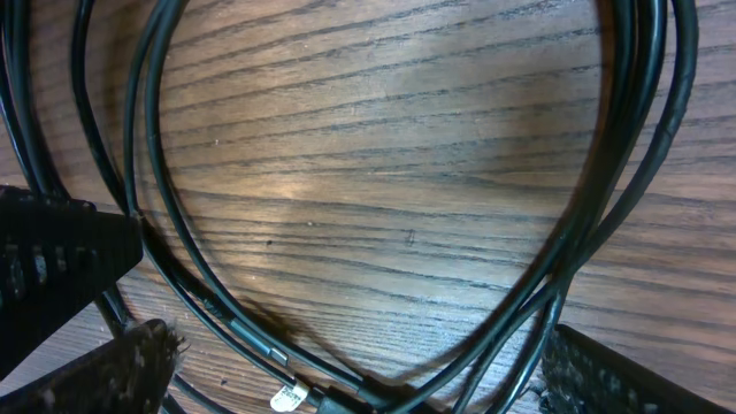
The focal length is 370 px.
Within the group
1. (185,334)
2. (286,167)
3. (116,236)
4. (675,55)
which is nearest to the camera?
(675,55)

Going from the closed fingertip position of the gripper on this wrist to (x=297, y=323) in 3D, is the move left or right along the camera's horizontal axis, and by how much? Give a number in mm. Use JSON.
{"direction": "left", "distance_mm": 27}

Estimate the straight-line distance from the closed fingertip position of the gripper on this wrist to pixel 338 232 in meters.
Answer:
0.048

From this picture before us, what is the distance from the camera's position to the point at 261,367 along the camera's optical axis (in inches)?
6.34

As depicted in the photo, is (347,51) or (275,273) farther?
(275,273)

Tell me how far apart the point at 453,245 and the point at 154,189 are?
124 mm

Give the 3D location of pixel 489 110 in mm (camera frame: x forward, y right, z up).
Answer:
(106, 36, 27)

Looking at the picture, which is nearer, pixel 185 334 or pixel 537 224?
pixel 537 224

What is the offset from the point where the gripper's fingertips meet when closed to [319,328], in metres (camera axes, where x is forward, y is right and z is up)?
(0.056, -0.018, -0.015)

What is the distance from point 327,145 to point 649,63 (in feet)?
0.296

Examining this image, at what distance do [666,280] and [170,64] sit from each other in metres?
0.175

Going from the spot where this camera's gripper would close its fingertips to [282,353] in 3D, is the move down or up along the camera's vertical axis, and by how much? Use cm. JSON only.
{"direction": "down", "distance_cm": 2.5}

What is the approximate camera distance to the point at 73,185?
172mm

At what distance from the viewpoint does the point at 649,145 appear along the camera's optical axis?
0.096 meters

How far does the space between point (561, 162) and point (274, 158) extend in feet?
0.303

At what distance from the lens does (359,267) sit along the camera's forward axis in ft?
0.445

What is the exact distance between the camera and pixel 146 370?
8.0 cm

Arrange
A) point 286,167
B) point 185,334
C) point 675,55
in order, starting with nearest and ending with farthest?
point 675,55, point 286,167, point 185,334

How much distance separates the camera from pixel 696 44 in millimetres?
87

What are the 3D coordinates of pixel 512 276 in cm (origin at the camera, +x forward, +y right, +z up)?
(11.9, 4.7, -2.3)

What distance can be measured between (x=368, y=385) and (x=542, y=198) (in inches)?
3.87

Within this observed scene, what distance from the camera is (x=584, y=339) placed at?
8.2 cm

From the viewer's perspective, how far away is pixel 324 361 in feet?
0.505

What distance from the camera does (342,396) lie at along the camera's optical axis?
0.508 feet

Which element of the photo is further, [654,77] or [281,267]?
[281,267]

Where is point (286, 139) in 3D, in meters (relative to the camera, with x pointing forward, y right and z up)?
(0.130, -0.027, 0.023)

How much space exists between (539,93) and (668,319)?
0.076 m
